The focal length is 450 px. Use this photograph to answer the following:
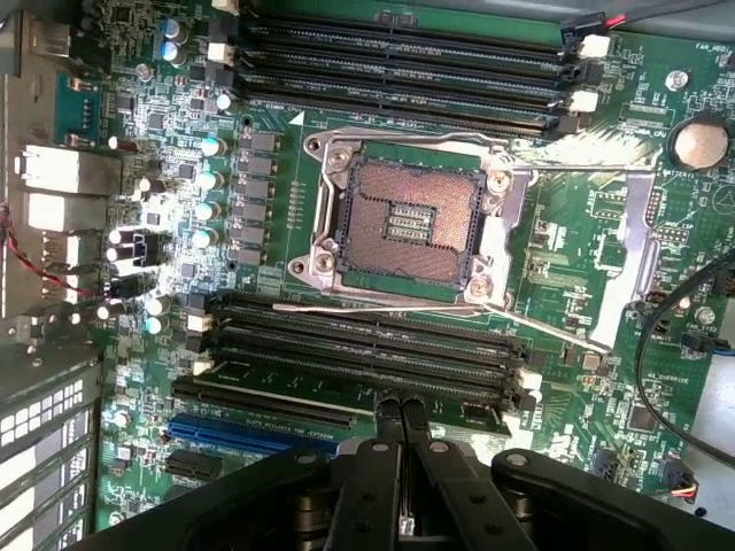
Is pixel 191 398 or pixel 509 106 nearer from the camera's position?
pixel 509 106

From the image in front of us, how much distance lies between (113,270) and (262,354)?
84 mm

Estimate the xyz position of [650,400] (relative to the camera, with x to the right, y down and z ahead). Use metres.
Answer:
(0.129, 0.054, 0.203)

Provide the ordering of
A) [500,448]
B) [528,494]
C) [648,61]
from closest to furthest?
[528,494], [648,61], [500,448]

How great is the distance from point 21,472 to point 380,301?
0.169 meters

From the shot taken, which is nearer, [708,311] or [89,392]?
[708,311]

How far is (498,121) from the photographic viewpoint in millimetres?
188

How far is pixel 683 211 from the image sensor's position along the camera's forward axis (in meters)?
0.190

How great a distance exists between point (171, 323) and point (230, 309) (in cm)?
3.2

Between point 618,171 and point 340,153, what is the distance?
0.119 m

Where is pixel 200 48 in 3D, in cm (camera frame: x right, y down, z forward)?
(-7.4, -10.4, 20.0)

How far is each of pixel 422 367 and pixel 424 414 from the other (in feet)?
0.244

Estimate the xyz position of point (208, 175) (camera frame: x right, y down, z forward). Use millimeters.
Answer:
(-70, -47, 200)

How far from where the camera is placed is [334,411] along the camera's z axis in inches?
8.38

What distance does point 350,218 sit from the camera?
0.663 feet

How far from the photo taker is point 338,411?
0.696ft

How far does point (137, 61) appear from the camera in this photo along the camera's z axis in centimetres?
20.4

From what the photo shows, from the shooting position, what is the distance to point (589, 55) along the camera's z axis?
6.73 inches

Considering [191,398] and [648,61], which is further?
[191,398]

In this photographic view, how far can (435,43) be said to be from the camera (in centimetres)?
18.7

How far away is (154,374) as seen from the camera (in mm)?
226

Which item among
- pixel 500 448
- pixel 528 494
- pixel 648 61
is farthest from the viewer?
pixel 500 448
